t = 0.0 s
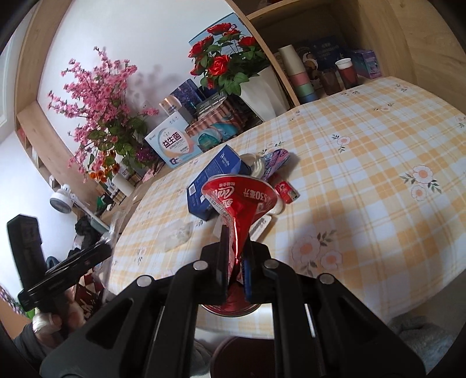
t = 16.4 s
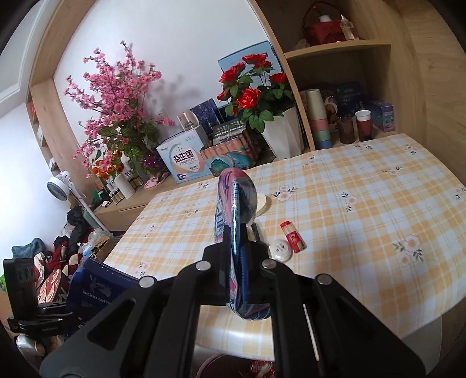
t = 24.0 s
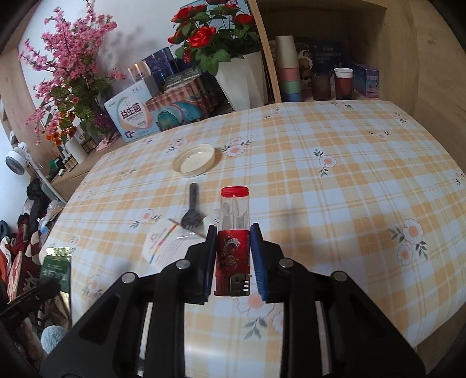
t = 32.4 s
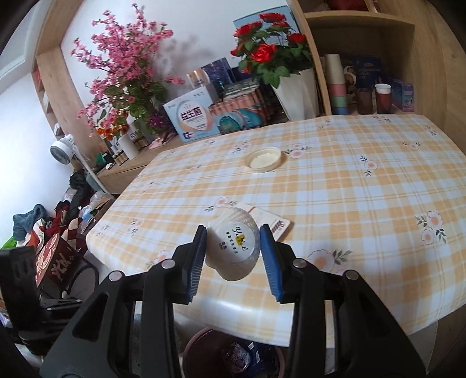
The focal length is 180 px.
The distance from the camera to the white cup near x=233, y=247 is 113 mm.
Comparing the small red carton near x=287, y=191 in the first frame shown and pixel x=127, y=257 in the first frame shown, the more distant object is pixel x=127, y=257 in the first frame shown.
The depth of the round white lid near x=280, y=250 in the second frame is 305 mm.
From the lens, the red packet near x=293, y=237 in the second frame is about 323 mm away.
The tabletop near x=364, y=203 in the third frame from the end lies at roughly 310 mm from the camera.
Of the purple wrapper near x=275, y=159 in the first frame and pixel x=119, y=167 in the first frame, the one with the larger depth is pixel x=119, y=167 in the first frame.
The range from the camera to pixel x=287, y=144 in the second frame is 621 mm.
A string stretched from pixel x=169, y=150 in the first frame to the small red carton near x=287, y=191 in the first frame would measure 734 mm.
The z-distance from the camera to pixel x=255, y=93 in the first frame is 543 mm.
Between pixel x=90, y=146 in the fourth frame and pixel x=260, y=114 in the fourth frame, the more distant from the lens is pixel x=90, y=146 in the fourth frame.
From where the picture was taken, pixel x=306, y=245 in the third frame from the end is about 303 mm away.
